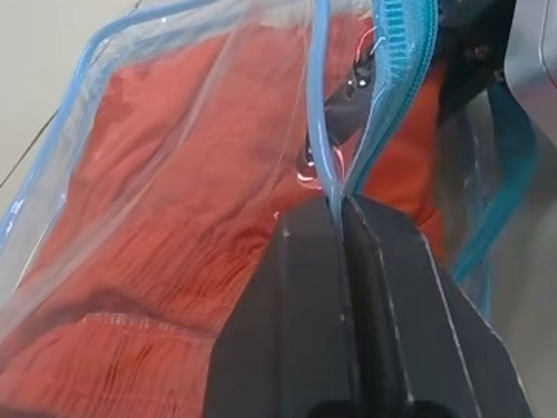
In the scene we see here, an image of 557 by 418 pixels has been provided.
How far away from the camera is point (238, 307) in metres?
0.071

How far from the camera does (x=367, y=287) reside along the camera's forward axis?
7.1 cm

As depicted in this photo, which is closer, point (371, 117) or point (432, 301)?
point (432, 301)

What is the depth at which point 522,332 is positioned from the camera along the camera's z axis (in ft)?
0.590

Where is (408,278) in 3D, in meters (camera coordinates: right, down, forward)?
(0.015, 0.008, 0.069)

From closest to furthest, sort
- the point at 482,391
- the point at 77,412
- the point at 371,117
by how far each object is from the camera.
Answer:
1. the point at 482,391
2. the point at 371,117
3. the point at 77,412

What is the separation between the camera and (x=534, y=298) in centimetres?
18.4

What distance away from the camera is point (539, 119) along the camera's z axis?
12.7 cm

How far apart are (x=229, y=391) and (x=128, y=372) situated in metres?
0.080

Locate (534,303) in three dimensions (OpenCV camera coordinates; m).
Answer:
(0.078, 0.029, 0.184)

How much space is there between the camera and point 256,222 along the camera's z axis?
13.0 centimetres

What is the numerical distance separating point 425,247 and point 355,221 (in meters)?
0.011

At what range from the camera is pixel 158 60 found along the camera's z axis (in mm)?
229

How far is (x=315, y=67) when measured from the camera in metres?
0.115

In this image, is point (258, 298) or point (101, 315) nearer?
point (258, 298)

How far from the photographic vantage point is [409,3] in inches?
4.27

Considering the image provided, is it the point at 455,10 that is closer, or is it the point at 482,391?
the point at 482,391

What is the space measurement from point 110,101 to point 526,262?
161 millimetres

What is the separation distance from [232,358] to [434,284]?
2.4 centimetres

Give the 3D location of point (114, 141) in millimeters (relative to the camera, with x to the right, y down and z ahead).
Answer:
(-57, -24, 211)

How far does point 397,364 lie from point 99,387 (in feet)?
0.309

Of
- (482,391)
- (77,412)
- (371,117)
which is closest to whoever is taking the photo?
(482,391)

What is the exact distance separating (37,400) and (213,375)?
0.093 metres
